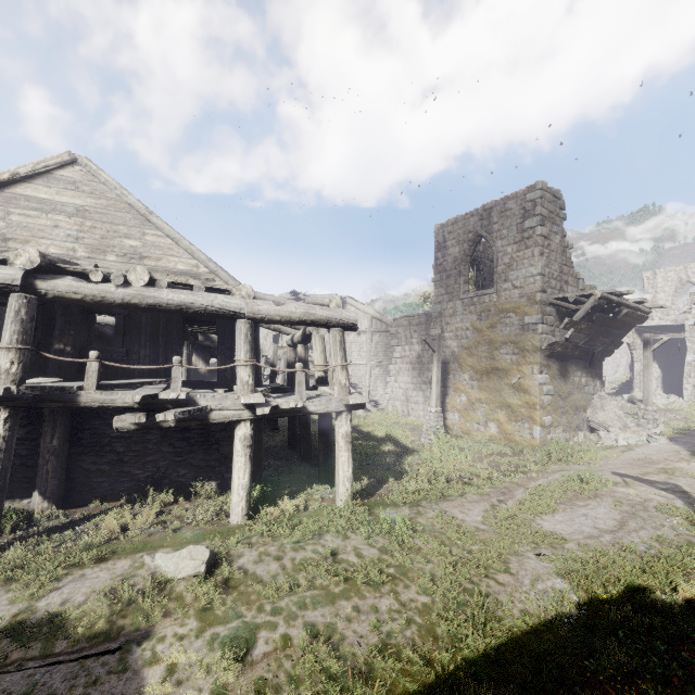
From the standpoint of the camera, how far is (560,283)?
15.5m

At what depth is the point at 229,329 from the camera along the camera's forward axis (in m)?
10.2

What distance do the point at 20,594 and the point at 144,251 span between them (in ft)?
26.2

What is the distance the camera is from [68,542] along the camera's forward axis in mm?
6613

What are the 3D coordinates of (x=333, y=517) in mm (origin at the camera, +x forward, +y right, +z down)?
(7227, -282, 3534)

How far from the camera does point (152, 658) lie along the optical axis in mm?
3809

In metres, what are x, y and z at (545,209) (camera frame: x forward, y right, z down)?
(14.94, 8.52, -5.95)

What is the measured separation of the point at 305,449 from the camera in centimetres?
1288

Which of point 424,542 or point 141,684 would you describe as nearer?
point 141,684

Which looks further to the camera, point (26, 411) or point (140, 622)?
point (26, 411)

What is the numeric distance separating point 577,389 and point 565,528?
428 inches

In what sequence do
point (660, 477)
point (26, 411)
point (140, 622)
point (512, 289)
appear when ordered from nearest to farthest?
1. point (140, 622)
2. point (26, 411)
3. point (660, 477)
4. point (512, 289)

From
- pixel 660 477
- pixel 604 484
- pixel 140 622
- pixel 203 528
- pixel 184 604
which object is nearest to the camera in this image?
pixel 140 622

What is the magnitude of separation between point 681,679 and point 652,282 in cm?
3682

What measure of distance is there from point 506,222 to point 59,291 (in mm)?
16599

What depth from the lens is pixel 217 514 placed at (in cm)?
816

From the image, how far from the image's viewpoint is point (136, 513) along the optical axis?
8.02 metres

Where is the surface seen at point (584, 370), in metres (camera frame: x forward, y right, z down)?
(16.45, 11.23, 1.11)

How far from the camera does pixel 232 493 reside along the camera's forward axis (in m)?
7.64

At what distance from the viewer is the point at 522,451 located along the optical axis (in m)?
14.0

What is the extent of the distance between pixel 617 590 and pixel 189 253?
1183 cm

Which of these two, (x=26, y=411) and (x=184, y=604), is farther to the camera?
(x=26, y=411)

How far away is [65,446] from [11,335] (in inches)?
122
